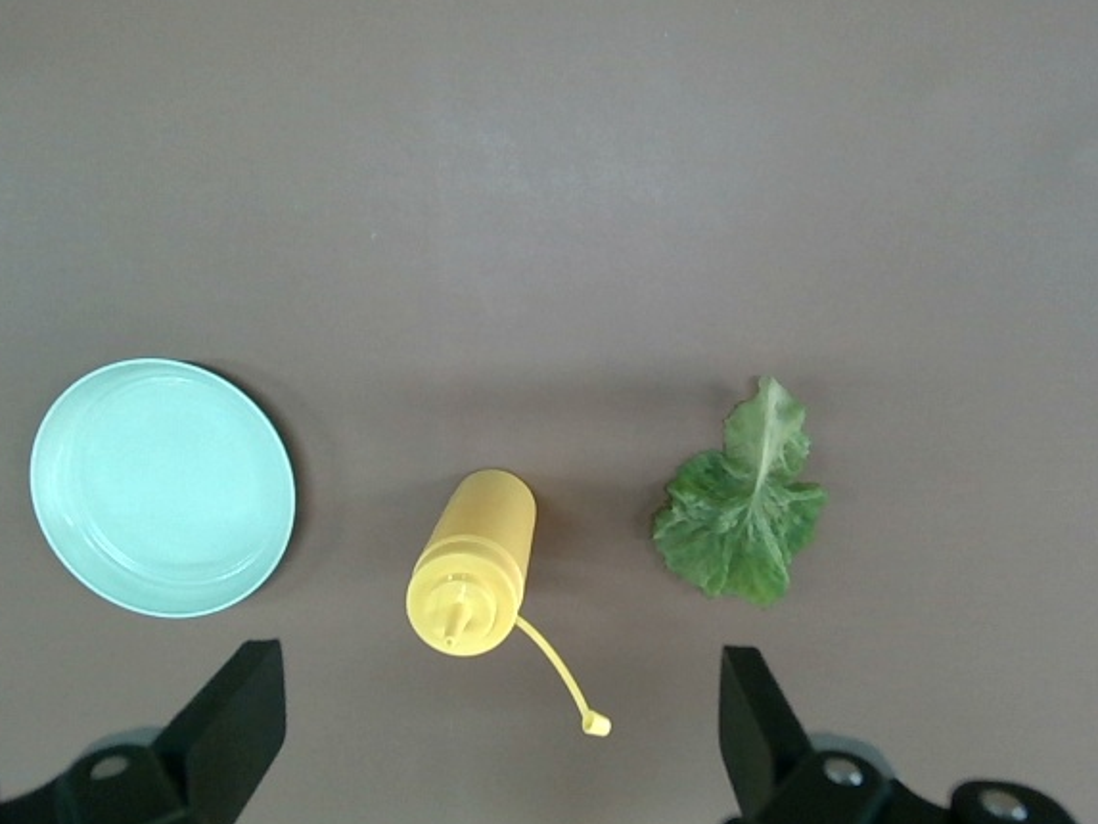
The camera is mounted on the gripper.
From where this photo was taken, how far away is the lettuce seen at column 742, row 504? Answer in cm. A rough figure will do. 54 centimetres
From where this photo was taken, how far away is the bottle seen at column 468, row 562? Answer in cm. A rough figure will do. 40 centimetres
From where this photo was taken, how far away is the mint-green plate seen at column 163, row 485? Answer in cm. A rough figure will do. 56 centimetres
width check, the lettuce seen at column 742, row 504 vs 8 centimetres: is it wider yes
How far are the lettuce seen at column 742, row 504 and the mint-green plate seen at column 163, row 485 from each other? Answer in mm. 436 millimetres
